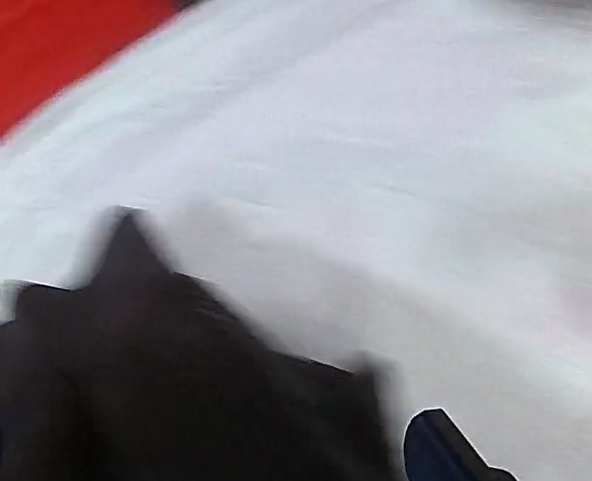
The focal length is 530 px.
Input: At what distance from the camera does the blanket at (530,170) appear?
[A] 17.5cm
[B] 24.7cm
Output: [B] 24.7cm
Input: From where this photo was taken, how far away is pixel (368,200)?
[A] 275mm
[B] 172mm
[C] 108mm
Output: [A] 275mm
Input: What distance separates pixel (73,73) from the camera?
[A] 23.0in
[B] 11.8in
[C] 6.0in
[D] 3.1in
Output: [A] 23.0in
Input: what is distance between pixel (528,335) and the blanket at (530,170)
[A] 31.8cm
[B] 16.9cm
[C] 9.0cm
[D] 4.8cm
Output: [C] 9.0cm
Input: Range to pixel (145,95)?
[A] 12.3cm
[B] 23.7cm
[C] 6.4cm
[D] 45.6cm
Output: [D] 45.6cm
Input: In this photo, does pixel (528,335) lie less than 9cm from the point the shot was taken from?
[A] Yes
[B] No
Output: [B] No
